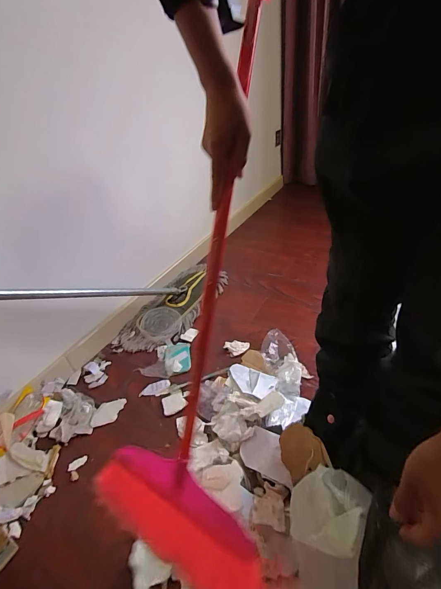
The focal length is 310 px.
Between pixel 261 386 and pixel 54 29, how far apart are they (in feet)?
3.479

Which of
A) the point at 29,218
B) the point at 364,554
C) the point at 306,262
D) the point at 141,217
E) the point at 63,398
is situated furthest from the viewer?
the point at 306,262

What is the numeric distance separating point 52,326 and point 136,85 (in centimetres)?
80.6

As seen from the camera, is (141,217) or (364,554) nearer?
(364,554)

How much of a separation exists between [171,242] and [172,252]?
3.8 centimetres

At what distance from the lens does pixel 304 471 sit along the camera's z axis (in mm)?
601

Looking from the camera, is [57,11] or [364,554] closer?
[364,554]

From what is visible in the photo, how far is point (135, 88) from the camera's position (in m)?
0.957

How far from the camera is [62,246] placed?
0.859 m

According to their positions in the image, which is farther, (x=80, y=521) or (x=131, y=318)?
(x=131, y=318)

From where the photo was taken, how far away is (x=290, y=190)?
2.037 m

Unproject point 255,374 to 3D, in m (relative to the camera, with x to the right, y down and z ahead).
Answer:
(0.098, 0.206, 0.844)

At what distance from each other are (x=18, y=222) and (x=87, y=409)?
1.634 feet

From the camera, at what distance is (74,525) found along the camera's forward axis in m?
0.678

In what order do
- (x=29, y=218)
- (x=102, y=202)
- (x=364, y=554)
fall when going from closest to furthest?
1. (x=364, y=554)
2. (x=29, y=218)
3. (x=102, y=202)

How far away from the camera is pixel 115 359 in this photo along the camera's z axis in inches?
38.41

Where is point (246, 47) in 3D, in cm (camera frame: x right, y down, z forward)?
(3.7, -34.9, 39.2)

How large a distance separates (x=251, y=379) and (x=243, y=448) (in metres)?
0.183

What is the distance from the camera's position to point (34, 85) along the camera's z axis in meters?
0.752

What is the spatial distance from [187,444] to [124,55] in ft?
3.558

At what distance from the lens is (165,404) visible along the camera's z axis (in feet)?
2.730

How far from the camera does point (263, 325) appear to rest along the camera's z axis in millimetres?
1034

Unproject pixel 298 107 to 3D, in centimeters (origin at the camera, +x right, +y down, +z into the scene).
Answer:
(47.5, -114.4, 171.6)
